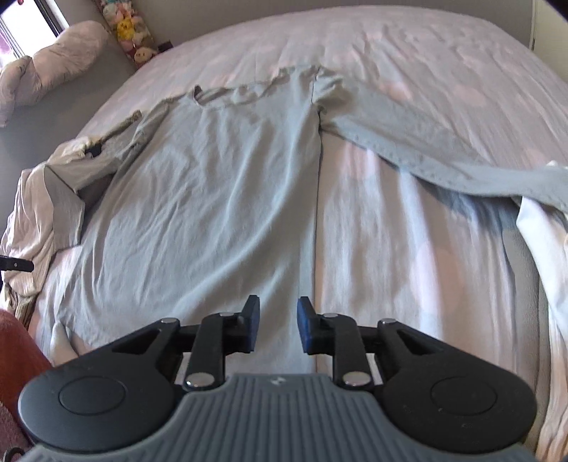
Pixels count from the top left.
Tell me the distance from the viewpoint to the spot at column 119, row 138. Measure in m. About 0.518 metres
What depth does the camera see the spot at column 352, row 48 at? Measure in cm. About 49.8 centimetres
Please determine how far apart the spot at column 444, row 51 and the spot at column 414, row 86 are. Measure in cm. About 24.9 centimetres
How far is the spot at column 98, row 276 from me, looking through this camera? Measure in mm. About 344 millimetres
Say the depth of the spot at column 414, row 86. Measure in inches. About 14.7 inches
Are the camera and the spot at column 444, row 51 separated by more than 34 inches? Nope
